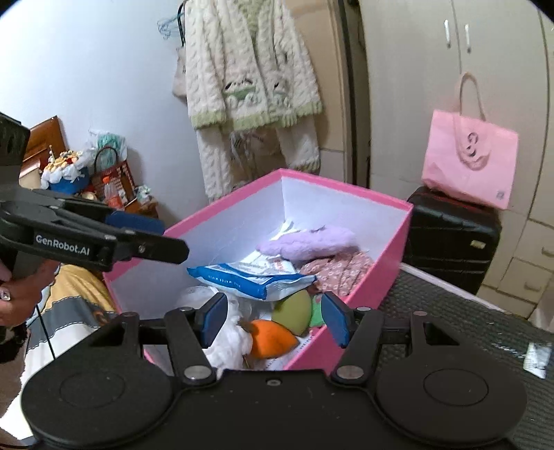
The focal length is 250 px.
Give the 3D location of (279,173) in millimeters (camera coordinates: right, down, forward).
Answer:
(9, -99, 375)

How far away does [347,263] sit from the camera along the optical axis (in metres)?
0.299

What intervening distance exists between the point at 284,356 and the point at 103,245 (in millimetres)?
202

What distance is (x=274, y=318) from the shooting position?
253 mm

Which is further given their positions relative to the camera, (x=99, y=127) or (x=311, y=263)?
(x=99, y=127)

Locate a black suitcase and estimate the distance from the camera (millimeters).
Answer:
(454,232), 653 millimeters

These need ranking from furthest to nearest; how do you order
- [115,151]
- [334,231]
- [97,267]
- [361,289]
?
[115,151] → [334,231] → [361,289] → [97,267]

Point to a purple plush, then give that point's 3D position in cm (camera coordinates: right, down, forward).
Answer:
[307,240], at (4.2, 0.0, 31.1)

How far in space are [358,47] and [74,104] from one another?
1375mm

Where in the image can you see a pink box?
(391, 256)

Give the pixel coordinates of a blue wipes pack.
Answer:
[249, 278]

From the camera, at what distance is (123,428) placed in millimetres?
34

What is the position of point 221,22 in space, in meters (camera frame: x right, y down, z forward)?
(-0.183, -0.765, 0.648)

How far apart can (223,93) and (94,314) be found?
883 mm

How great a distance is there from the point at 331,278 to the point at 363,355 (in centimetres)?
22.8

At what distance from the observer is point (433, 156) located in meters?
0.674

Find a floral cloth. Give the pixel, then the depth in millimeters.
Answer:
(339, 270), 290 millimeters

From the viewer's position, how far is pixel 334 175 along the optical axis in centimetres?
123.7

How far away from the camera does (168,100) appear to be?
1.204 meters

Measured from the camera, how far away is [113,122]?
1038 mm

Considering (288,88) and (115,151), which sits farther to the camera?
(115,151)

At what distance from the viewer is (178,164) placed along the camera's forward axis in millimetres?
1403
